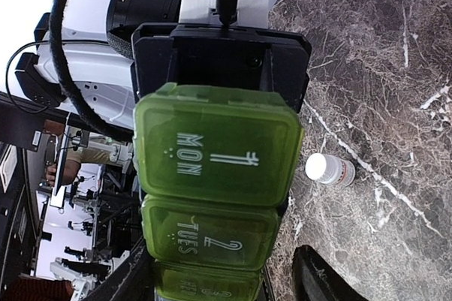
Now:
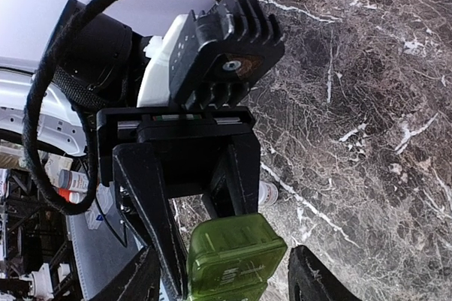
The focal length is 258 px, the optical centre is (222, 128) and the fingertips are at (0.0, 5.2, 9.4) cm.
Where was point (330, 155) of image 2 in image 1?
[411, 125]
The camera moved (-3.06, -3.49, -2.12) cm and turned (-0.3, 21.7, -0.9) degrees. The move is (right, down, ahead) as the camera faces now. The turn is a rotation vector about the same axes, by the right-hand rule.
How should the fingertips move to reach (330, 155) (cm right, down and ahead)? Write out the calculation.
Same point in image 1: (411, 125)
Lens distortion: too large to triangulate
Estimated depth ≈ 30.0 cm
Right of the camera ≈ 13.4 cm
Down from the camera ≈ 3.2 cm
From the fingertips = (right, down, depth) - fingertips = (13.4, 3.2, 30.0) - (0.0, 5.2, 9.4) = (13.4, -2.0, 20.6) cm
Between the fingers? no
